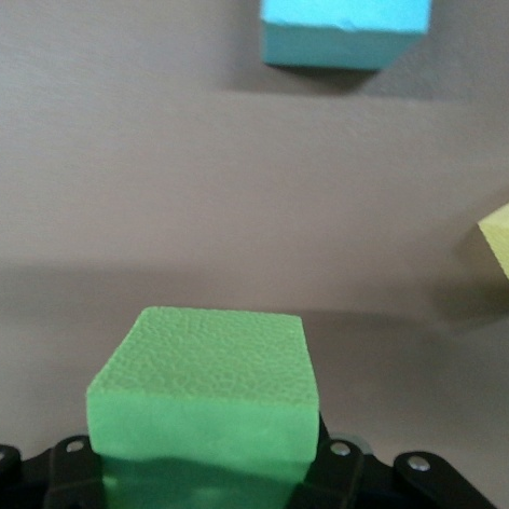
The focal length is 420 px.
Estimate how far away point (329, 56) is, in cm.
18.7
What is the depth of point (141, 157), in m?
0.221
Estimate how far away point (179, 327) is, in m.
0.142
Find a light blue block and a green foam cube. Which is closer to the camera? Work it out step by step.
Light blue block: pixel (363, 35), depth ≈ 15.7 cm
Green foam cube: pixel (210, 387), depth ≈ 10.7 cm
Compare the depths: 10.7 < 15.7
Answer: green foam cube
